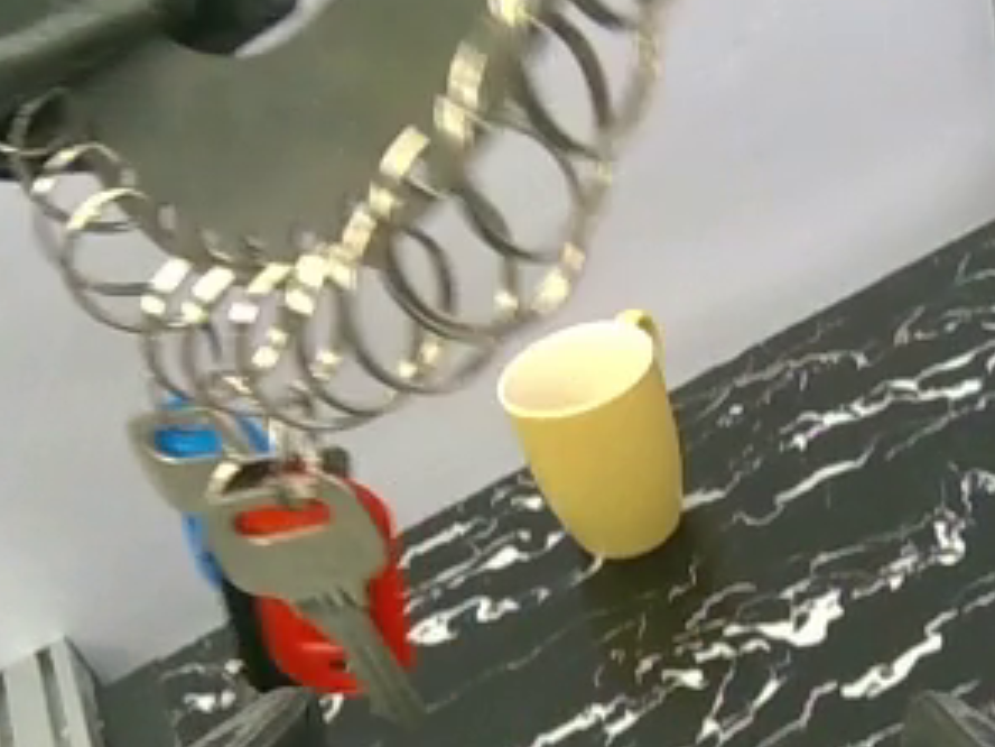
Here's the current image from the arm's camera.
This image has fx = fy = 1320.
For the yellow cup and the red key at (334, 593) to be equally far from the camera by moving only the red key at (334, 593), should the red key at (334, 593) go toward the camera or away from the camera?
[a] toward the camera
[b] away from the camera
b

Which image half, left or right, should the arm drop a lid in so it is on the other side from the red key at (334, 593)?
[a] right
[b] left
a

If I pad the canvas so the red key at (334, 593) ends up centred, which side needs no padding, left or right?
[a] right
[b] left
a

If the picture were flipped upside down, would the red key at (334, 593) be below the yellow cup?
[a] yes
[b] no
b

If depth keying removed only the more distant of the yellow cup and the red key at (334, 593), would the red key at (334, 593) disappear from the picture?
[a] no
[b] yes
a

